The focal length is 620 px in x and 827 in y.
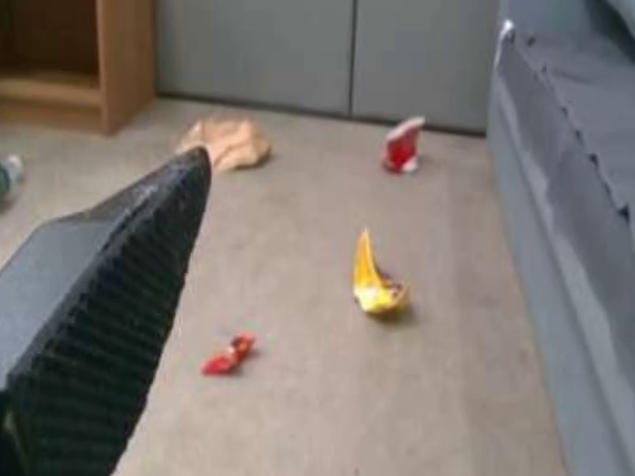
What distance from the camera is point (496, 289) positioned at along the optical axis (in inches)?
42.68

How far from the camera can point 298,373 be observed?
0.90 metres

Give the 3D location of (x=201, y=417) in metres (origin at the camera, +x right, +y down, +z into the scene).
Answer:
(-0.141, 0.167, 0.829)

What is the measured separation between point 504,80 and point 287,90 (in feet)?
2.49

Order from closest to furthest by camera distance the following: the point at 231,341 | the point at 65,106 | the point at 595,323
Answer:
the point at 595,323 < the point at 231,341 < the point at 65,106

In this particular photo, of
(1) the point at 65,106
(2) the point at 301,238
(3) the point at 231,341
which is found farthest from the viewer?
(1) the point at 65,106

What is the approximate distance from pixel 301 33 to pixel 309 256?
29.25 inches

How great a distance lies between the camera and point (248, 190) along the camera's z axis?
138.7cm

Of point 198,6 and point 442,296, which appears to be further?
point 198,6

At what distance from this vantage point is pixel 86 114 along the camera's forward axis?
1.61m

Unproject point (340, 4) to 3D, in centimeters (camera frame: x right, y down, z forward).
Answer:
(6.2, -48.9, 170.2)

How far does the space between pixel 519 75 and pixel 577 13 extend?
482 millimetres

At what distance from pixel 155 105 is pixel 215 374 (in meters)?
1.03

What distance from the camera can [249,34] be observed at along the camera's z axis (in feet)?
5.81

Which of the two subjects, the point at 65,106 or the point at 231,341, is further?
the point at 65,106

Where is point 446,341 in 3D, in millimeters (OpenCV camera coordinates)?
(201, 121, 959)

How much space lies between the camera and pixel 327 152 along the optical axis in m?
1.58

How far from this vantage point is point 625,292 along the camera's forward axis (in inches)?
19.72

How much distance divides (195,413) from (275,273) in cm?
31.4

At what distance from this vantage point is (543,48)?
1.12m

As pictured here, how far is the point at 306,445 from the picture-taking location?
785mm

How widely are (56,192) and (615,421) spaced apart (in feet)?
3.74
